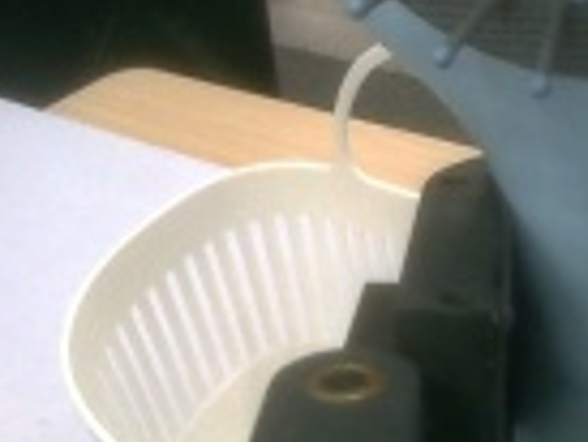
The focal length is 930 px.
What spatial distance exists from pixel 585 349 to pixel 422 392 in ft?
0.077

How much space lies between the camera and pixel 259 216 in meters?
0.313

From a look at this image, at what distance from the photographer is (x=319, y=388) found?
7.4 cm

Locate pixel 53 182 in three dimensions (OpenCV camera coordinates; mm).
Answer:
(-119, -21, 525)

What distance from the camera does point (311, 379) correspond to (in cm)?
7.4

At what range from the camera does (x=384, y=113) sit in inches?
77.36

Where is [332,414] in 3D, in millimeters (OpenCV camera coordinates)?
(3, 14, 69)

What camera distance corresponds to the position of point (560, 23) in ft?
0.258

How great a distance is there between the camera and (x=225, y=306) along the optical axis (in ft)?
1.052

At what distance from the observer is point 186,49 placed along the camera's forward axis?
5.635ft

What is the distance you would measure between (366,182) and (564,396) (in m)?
0.207

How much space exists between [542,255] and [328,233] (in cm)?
22.6

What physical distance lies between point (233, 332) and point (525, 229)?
0.796 feet

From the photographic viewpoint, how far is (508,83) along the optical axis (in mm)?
84

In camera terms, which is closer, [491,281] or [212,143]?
[491,281]

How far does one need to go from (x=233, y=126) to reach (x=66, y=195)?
4.51 inches

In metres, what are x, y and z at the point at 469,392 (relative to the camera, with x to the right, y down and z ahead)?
(0.015, 0.014, 0.076)

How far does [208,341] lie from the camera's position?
0.317m
